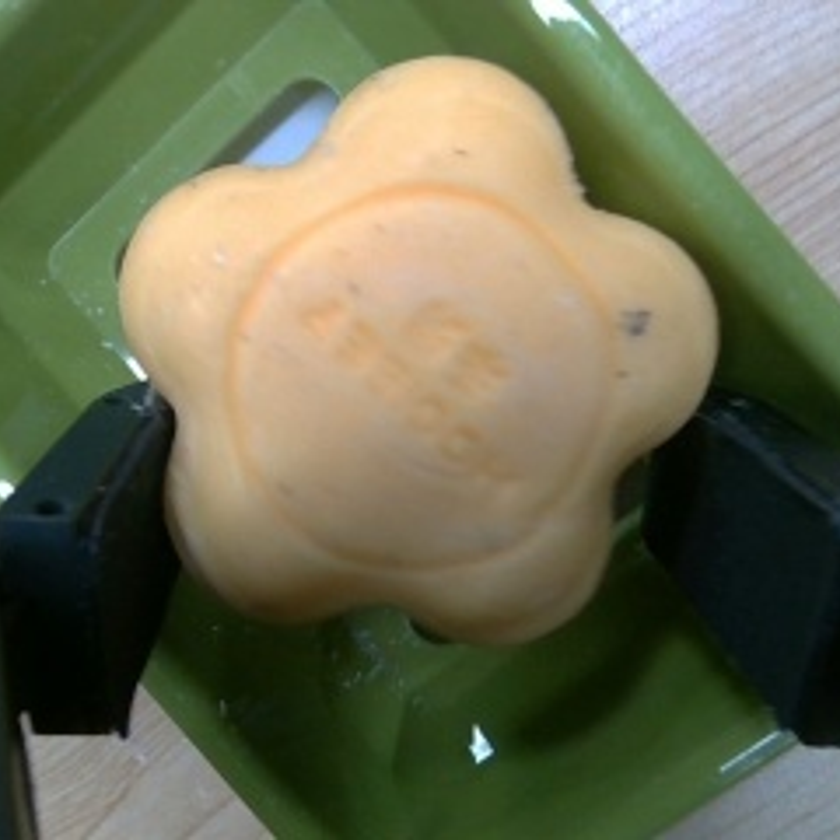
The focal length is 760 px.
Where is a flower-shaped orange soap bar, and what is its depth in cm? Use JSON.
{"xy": [421, 337], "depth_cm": 6.2}
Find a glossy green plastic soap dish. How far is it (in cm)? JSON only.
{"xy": [376, 733], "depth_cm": 12.2}
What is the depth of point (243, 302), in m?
0.064
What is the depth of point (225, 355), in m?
0.065
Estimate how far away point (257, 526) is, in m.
0.066
